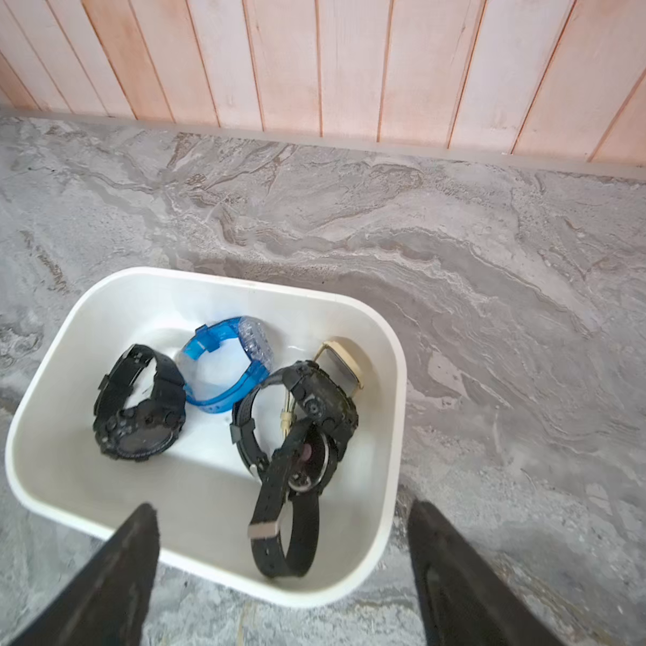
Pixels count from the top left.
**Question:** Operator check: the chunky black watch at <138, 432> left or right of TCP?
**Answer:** left

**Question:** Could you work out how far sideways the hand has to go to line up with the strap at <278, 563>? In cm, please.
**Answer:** left: 0.6 cm

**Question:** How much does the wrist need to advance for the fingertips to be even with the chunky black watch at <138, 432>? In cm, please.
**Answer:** 12.2 cm

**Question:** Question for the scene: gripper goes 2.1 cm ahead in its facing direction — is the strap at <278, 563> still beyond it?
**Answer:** yes

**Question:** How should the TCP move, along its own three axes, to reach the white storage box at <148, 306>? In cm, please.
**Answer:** left: 12.0 cm, down: 4.0 cm, forward: 21.6 cm

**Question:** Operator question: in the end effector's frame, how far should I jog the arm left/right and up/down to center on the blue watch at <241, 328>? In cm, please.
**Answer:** left: 3.7 cm, down: 4.1 cm

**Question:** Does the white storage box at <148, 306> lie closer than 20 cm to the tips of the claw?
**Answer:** no

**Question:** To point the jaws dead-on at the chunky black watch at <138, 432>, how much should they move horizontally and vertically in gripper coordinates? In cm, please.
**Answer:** left: 10.1 cm, down: 8.4 cm

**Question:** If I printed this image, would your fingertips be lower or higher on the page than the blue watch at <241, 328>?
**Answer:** lower

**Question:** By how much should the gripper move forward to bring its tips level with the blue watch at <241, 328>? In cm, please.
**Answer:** 18.0 cm

